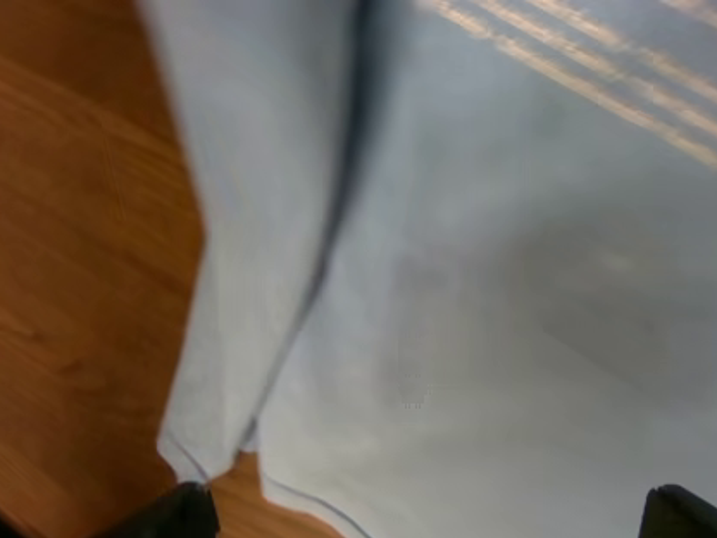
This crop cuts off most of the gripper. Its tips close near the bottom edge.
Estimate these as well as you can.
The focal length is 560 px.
### Along the gripper's pointing direction, how far is the fingertip plane from the fabric seen at (645, 295)?
A: 6.5 cm B: 11.6 cm
B

### Is the target, the fabric seen at (645, 295), left or right of where the fingers are?
A: right B: left
A

